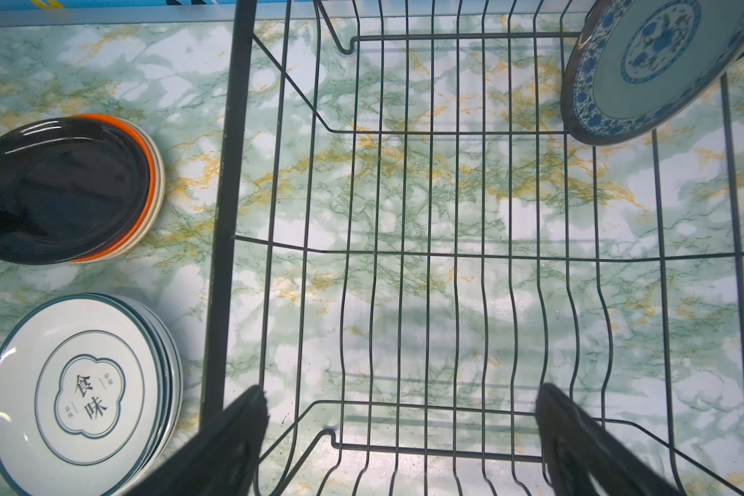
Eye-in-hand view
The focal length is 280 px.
To keep the part of the dish rack @ (225, 172) in the shot while discarding one half, right or left, which half goes? Answer: right
Which way should the dish rack @ (225, 172) slide to reach the nearer side edge of the photo, right or left? Answer: left
